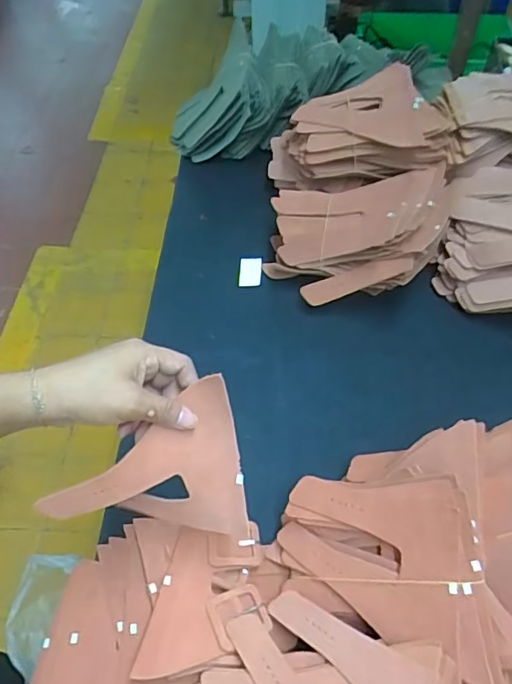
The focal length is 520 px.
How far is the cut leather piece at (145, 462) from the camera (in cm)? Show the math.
Endpoints: (34, 506), (246, 506)
Real span: about 17.7 cm
Span in the image = 246 - 34 = 212 px
Depth = focal length * real span / span in the image = 520 * 17.7 / 212 = 43.4 cm
